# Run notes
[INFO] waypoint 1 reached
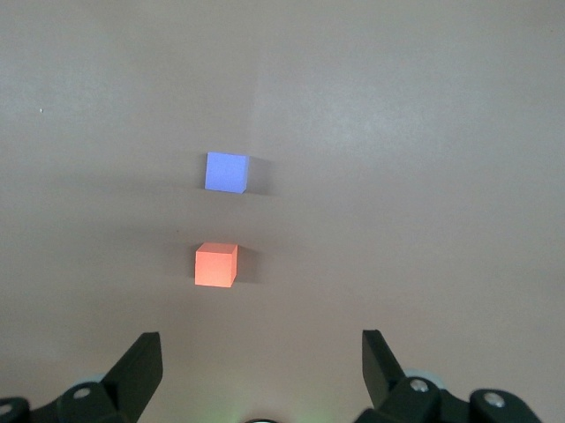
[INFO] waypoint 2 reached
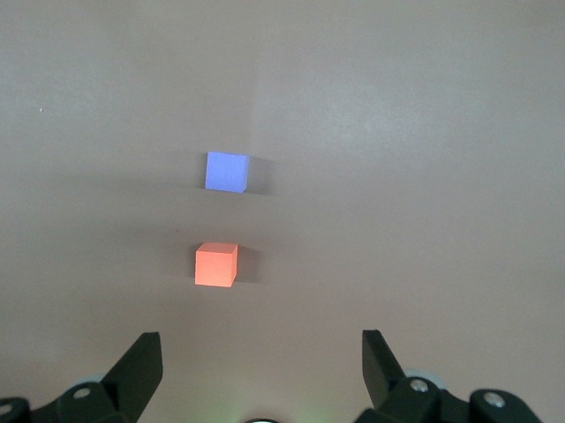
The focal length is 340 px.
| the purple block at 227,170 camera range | 53.9 cm |
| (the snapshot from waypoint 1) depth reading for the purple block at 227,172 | 54.0 cm |
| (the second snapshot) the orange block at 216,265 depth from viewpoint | 57.4 cm |
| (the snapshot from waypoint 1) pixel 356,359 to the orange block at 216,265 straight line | 33.5 cm |
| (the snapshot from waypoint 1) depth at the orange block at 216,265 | 57.5 cm |
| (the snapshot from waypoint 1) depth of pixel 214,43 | 55.6 cm |
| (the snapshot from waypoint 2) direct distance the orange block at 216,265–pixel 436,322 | 42.6 cm |
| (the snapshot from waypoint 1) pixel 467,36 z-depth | 54.2 cm |
